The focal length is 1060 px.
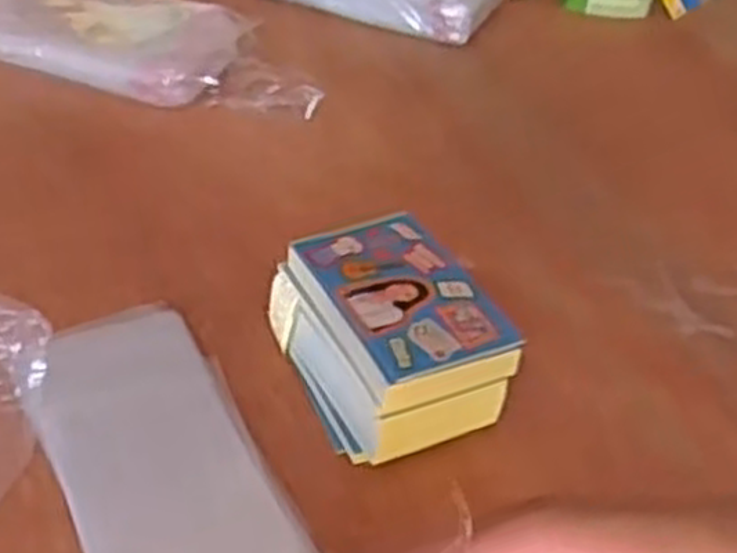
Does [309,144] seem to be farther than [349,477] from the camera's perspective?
Yes

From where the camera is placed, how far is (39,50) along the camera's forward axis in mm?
652

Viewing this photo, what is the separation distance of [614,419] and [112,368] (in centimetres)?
22.0

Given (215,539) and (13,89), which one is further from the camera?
(13,89)

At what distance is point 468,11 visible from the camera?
72.3 cm

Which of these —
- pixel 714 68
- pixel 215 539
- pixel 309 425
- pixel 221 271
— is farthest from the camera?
pixel 714 68

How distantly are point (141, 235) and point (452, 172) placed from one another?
18.2cm

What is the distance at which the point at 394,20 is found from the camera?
742 millimetres

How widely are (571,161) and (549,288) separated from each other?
0.125 meters

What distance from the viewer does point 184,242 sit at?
0.542 meters

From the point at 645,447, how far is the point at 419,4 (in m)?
0.388

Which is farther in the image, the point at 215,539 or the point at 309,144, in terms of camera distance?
the point at 309,144

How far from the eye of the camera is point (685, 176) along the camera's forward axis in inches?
24.80

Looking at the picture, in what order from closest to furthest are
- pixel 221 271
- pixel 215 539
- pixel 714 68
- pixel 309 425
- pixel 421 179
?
pixel 215 539 → pixel 309 425 → pixel 221 271 → pixel 421 179 → pixel 714 68

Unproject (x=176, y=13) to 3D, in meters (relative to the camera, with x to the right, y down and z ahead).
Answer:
(-0.124, -0.170, 0.675)

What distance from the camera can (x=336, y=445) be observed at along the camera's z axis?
439mm

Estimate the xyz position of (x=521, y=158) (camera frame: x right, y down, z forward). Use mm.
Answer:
(90, -70, 626)

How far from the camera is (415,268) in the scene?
0.454 m

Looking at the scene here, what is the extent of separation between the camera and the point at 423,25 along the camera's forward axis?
0.734 metres

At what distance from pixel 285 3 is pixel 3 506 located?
0.484m

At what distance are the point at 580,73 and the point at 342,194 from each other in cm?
22.0

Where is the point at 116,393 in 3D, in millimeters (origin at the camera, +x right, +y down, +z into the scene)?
(-108, 50, 450)

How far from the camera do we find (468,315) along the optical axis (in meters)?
0.433
